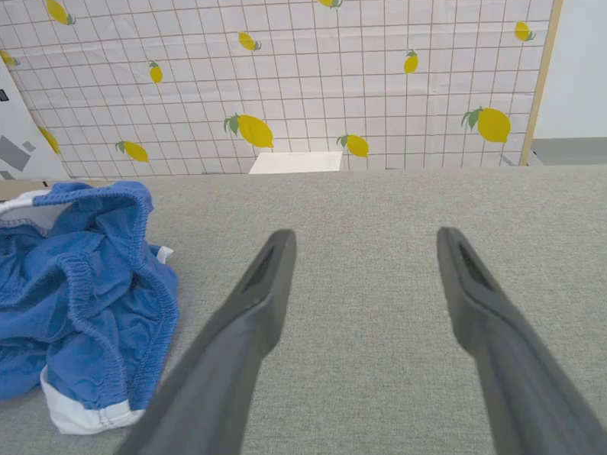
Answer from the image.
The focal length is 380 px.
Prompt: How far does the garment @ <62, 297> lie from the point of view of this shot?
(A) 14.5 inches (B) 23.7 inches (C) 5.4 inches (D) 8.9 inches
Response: (D)

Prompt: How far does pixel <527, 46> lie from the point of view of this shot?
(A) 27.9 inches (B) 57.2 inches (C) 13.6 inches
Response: (A)

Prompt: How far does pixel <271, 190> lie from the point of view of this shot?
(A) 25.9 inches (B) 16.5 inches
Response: (B)

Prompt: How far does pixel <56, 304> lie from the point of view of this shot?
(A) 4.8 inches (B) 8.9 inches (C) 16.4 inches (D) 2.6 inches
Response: (B)

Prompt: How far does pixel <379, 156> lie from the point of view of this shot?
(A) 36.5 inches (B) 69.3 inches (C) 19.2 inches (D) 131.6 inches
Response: (A)

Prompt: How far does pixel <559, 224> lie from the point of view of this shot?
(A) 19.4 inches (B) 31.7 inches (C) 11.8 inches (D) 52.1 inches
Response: (C)

